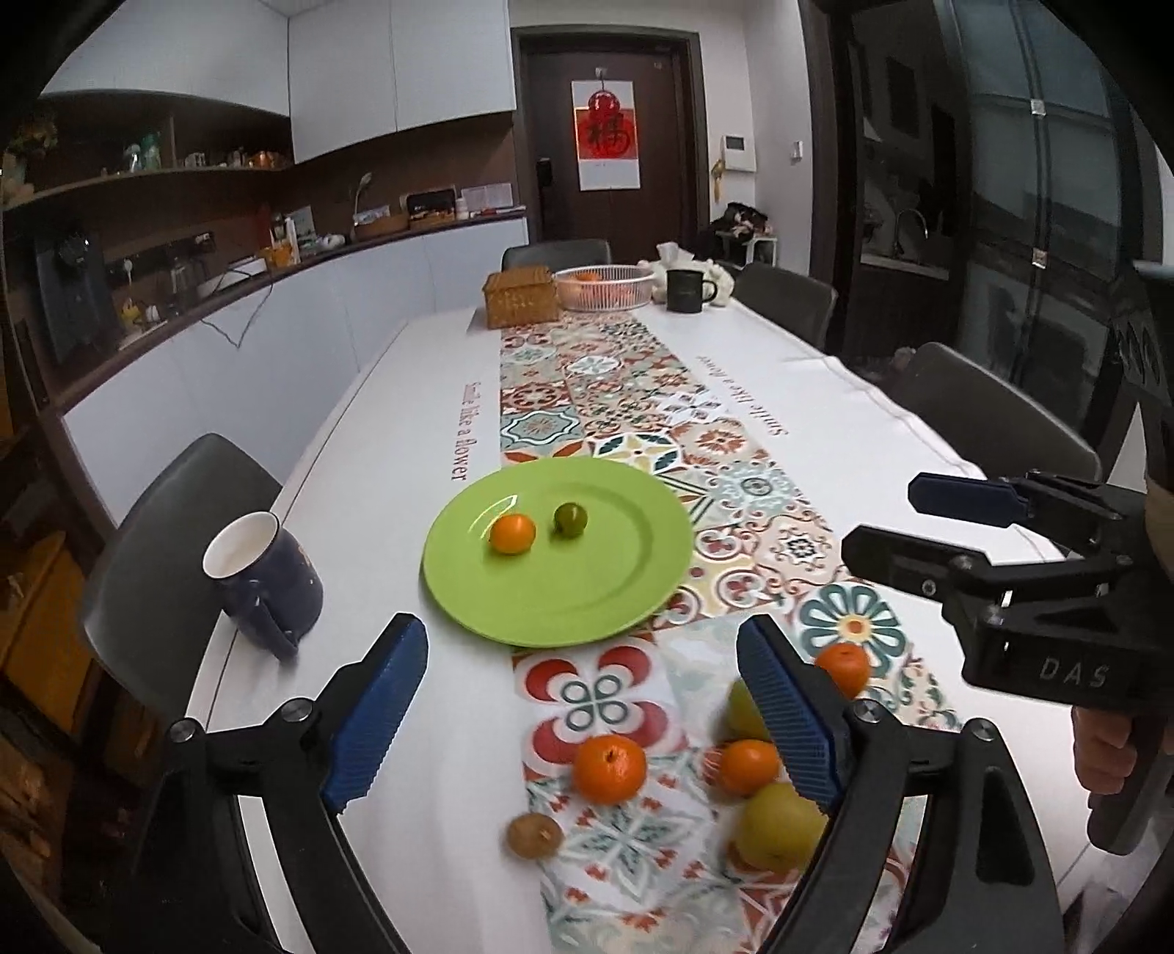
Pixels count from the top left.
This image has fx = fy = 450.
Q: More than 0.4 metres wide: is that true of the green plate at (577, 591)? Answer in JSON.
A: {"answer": false}
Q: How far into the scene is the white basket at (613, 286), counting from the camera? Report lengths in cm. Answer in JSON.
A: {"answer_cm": 92.5}
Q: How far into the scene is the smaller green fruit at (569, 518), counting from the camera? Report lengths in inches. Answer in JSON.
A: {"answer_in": 14.5}
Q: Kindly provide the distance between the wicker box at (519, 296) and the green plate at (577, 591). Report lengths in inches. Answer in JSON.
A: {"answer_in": 30.0}
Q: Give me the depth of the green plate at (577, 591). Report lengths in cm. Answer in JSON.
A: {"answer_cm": 33.2}
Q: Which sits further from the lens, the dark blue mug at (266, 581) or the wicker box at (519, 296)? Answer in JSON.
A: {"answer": "wicker box"}
